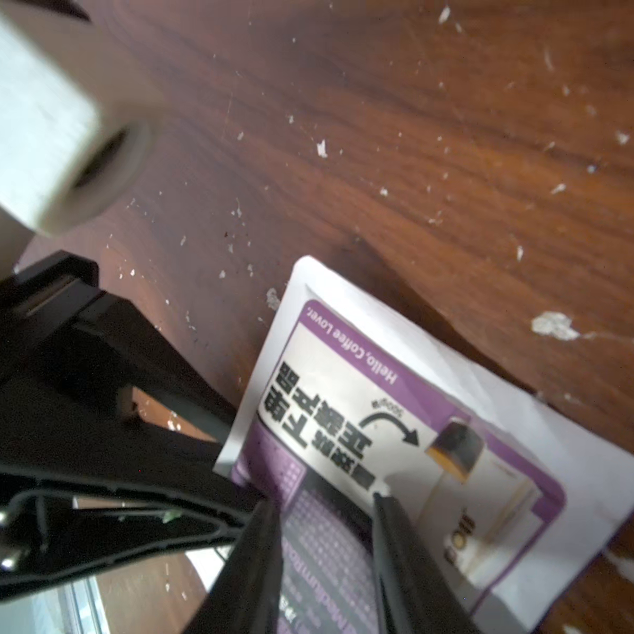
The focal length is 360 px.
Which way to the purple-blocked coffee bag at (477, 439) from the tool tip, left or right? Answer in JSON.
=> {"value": "right"}
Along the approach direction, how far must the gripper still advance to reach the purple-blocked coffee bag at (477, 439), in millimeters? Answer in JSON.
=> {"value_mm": 8}
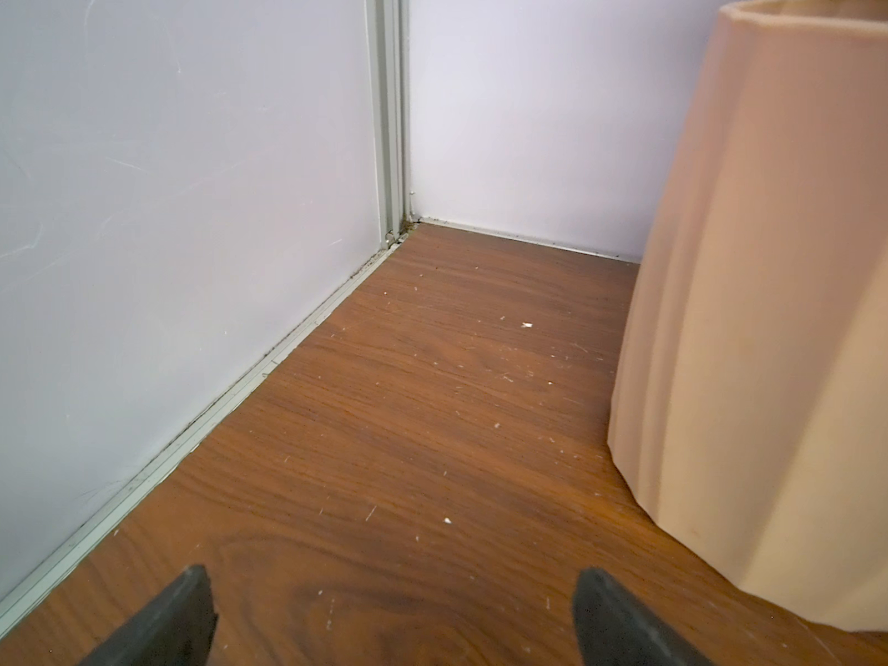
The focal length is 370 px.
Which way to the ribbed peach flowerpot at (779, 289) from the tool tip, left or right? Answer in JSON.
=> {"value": "right"}
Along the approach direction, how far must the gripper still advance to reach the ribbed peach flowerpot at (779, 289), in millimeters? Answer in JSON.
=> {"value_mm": 51}
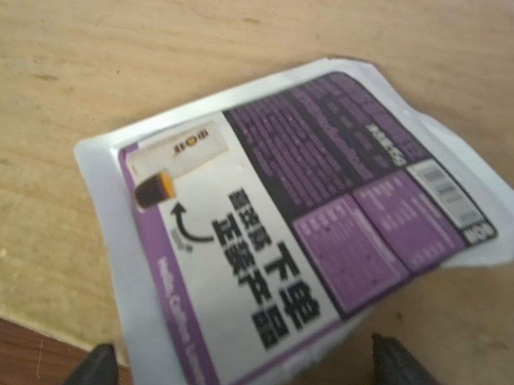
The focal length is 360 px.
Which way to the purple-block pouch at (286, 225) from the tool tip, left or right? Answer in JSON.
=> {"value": "right"}
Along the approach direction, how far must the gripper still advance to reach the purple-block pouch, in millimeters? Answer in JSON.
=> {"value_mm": 21}
